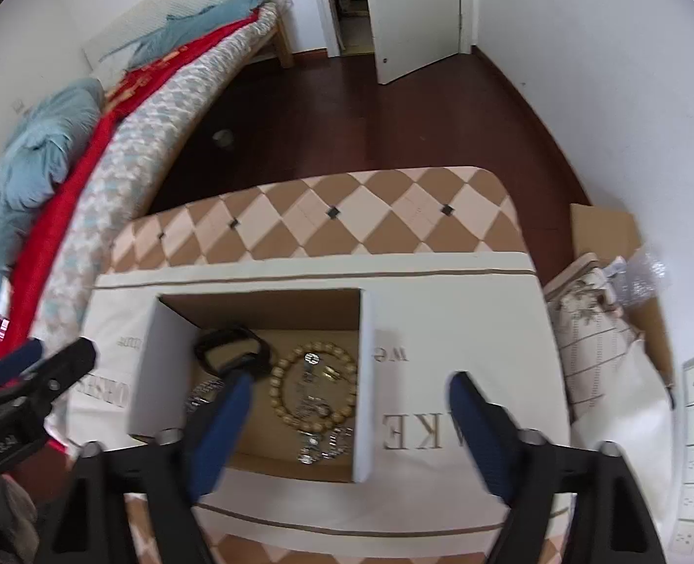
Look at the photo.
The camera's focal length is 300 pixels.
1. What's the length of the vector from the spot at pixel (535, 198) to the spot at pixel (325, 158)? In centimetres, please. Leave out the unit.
76.5
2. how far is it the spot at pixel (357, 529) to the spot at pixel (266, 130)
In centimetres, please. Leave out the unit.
142.9
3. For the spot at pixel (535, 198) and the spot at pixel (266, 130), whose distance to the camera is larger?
spot at pixel (266, 130)
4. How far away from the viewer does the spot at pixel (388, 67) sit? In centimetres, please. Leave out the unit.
122.1
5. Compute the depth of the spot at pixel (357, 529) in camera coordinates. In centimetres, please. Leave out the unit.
17.6
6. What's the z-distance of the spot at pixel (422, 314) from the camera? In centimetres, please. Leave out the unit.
25.4
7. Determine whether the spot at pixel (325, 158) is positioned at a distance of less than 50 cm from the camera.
No
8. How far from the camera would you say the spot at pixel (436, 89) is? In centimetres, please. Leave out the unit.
124.0
